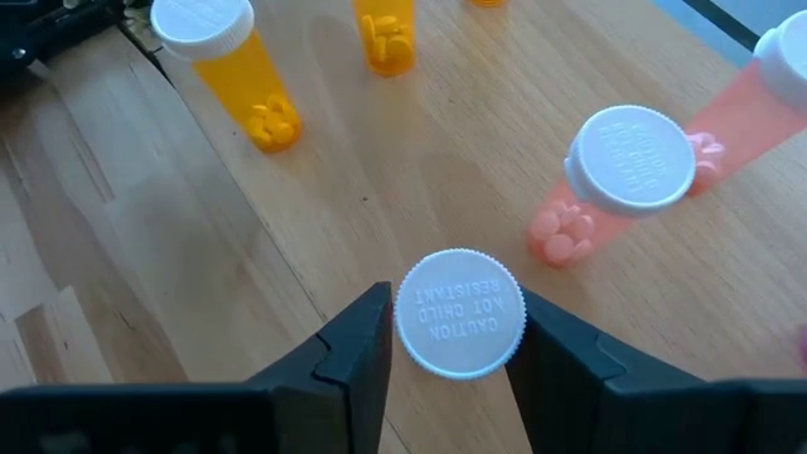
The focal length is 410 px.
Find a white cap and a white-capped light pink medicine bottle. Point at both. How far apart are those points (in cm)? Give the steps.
White cap: at (460, 309), depth ≈ 8.1 cm
White-capped light pink medicine bottle: at (628, 164), depth ≈ 9.1 cm
Difference across the image ≈ 4.9 cm
Depth difference = 9.1 - 8.1 = 1.0 cm
Straight-line distance = sqrt(difference across the image^2 + depth difference^2) = sqrt(4.9^2 + 1.0^2) = 5.0 cm
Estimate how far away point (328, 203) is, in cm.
15.7
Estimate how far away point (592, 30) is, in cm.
17.8
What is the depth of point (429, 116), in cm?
16.7
